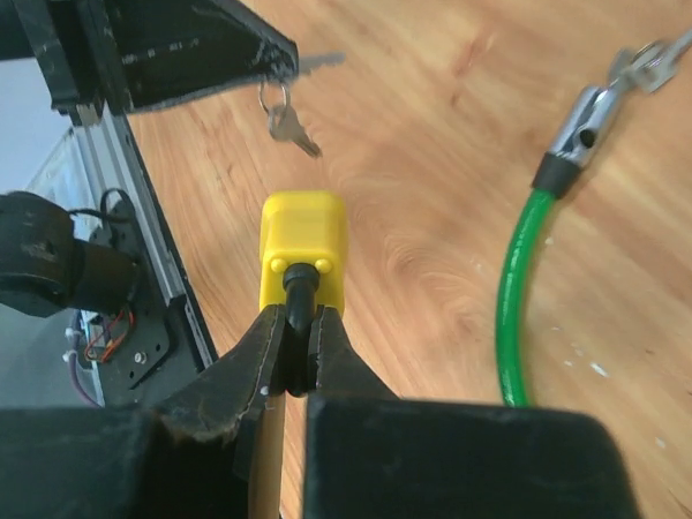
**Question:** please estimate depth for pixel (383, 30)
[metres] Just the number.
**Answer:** 0.379

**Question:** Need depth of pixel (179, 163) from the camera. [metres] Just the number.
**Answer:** 0.486

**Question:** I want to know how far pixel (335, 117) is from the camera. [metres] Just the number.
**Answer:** 0.384

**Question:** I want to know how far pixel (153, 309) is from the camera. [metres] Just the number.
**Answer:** 0.436

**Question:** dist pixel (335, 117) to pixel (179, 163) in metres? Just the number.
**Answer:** 0.189

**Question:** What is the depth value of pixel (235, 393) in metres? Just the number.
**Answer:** 0.081

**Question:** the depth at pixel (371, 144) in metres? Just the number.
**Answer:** 0.358

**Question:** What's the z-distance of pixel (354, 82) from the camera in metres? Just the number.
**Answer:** 0.382

